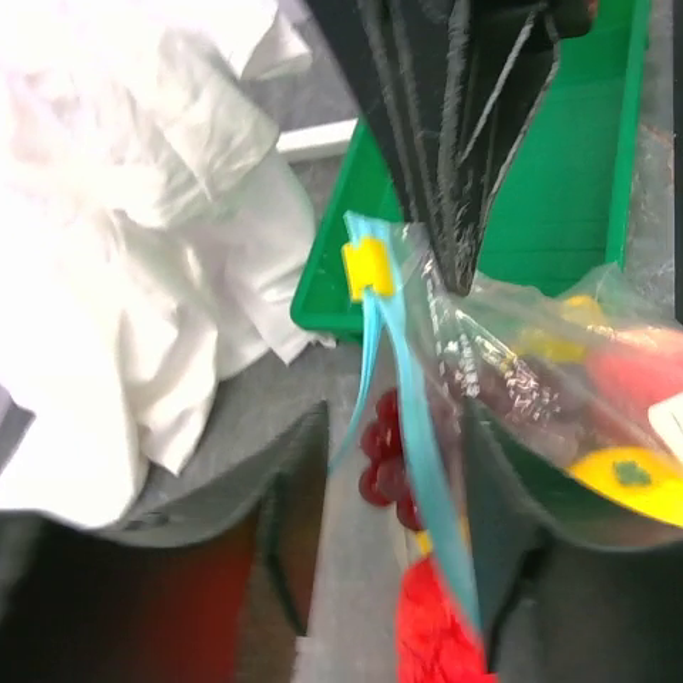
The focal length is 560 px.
In the pointing direction, the distance still to close between the jaws and the green tray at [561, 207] is 30 centimetres.
The off-center distance of the green tray from the gripper centerline is 13 centimetres to the right.
